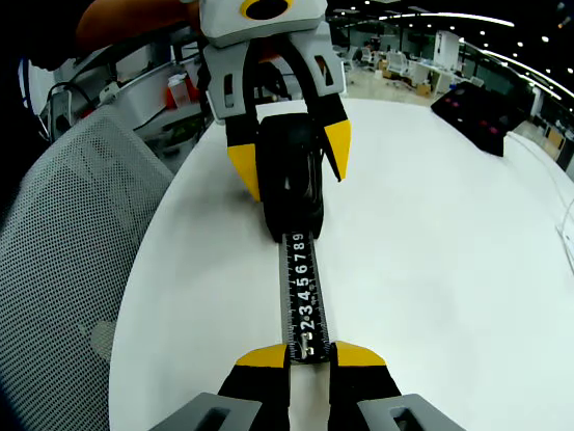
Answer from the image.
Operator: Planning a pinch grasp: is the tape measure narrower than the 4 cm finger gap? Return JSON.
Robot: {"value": true}
